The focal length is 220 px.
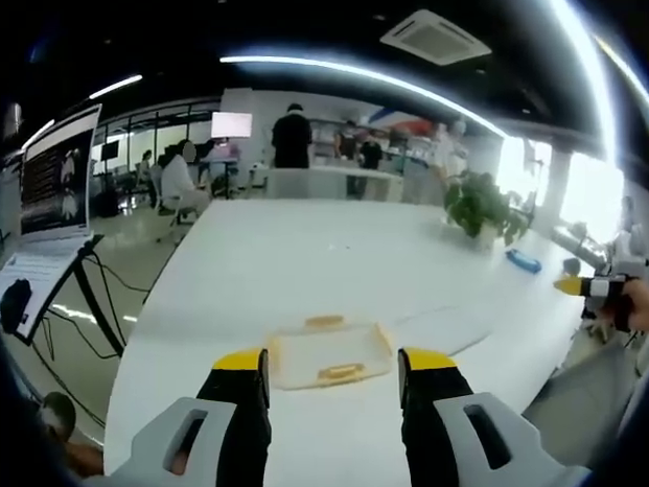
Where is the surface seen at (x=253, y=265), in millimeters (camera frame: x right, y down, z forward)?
(-171, 53, 514)

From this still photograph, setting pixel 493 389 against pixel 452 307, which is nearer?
pixel 493 389

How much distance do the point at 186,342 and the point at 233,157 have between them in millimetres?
2357

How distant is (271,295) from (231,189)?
3.37 metres

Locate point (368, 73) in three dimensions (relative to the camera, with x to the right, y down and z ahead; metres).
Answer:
(0.617, -2.522, 2.538)

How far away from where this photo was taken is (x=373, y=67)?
2.44 meters

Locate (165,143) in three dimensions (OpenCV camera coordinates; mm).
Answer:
(-2853, -1786, 2918)

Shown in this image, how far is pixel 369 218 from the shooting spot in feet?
3.15

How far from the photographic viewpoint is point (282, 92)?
329.0cm

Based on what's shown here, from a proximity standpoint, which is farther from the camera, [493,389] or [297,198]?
[297,198]

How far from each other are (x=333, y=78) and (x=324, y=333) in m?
4.27

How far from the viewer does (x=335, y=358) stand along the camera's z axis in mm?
291

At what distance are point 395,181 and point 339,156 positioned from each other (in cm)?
106.3

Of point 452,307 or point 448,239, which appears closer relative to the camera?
point 452,307

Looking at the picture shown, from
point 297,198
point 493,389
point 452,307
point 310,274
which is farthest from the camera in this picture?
point 297,198

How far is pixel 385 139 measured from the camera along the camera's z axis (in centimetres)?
339.9

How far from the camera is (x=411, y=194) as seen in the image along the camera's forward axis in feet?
8.69

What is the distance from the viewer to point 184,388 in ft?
0.67

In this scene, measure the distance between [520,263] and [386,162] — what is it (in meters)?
2.98

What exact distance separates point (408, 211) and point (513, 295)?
2.632 feet

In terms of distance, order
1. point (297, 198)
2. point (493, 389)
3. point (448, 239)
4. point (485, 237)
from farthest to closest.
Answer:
1. point (297, 198)
2. point (448, 239)
3. point (485, 237)
4. point (493, 389)

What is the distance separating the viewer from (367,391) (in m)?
0.24

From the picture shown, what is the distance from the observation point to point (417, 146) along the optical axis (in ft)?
11.54
